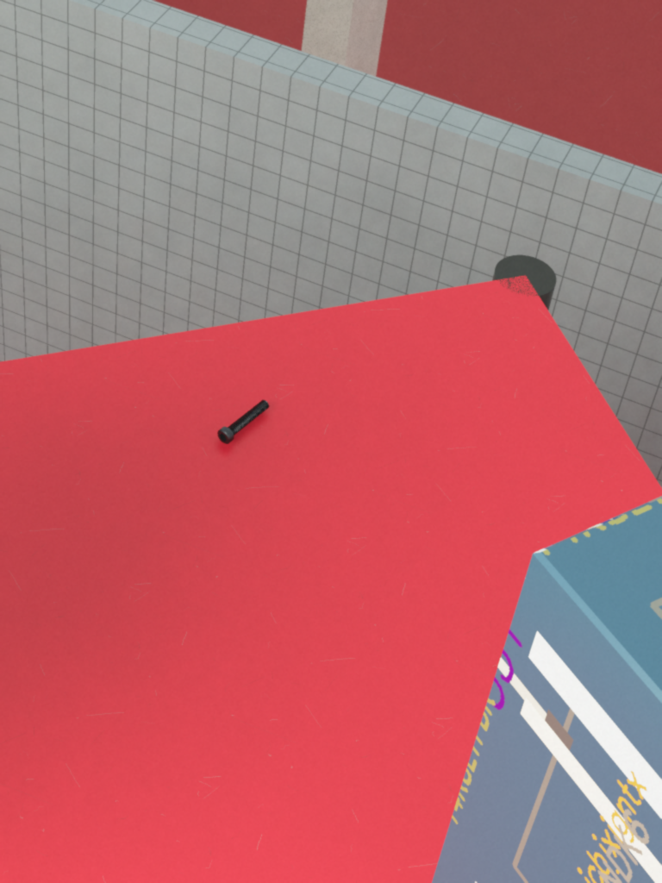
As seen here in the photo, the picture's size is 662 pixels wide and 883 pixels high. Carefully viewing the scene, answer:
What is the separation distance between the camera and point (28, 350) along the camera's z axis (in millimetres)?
913

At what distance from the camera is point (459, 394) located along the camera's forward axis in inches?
19.14

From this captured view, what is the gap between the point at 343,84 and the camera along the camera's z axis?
0.722m

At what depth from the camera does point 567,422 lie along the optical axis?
0.483 m

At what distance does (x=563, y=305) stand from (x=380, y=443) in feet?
0.968

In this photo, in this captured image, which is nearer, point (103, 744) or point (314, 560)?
point (103, 744)

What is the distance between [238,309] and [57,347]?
12.7cm

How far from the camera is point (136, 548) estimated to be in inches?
17.08

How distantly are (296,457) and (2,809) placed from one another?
13.2cm

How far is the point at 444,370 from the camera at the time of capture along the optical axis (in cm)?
49.3

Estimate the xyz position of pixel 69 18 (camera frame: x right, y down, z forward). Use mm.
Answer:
(-117, -190, 751)

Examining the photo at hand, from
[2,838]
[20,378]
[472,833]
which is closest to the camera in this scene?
[472,833]

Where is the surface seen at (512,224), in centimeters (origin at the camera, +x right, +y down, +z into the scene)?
(7.9, -9.4, 72.6)

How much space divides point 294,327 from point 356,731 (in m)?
0.142

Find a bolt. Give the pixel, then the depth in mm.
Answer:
[241,422], 464 mm

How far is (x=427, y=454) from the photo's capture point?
468 mm

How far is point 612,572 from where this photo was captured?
0.253m

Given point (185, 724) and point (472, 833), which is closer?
point (472, 833)
